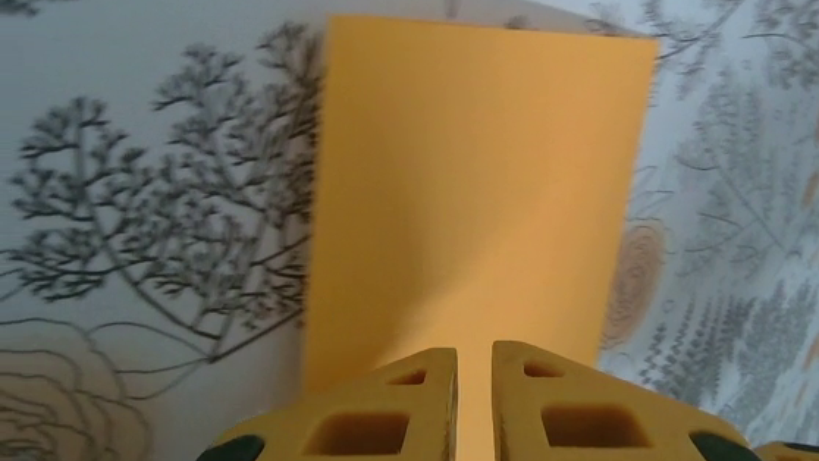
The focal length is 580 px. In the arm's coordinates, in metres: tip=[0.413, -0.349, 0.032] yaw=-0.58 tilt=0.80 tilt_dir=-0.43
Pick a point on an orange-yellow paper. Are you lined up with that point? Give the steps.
Orange-yellow paper: at (474, 165)
Spot straight below the gripper: (404, 326)
Offset right in the image: about 0.018 m
Offset up in the image: about 0.027 m
Image right, in the arm's axes = (cos(yaw), sin(yaw)) = (cos(-0.58), sin(-0.58)) = (0.836, -0.548)
Image up, in the arm's axes = (-sin(yaw), cos(yaw)) = (0.548, 0.836)
Move = offset right * image right + offset up * image up = 0.018 * (0.836, -0.548) + 0.027 * (0.548, 0.836) = (0.030, 0.013) m
New position = tip + move = (0.413, -0.349) + (0.030, 0.013) = (0.443, -0.336) m
Length of the move = sqrt(0.030^2 + 0.013^2) = 0.033 m
Lined up (within 0.02 m)? 0.033 >= 0.02, so no
